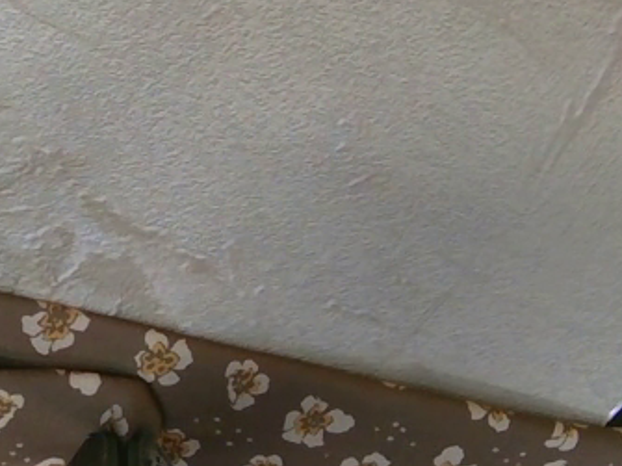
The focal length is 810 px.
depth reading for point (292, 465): 0.154 metres
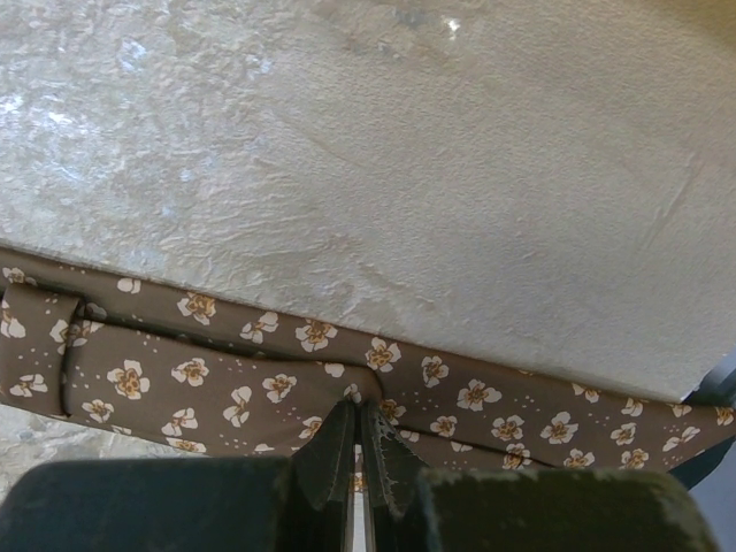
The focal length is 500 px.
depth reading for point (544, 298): 0.135 metres
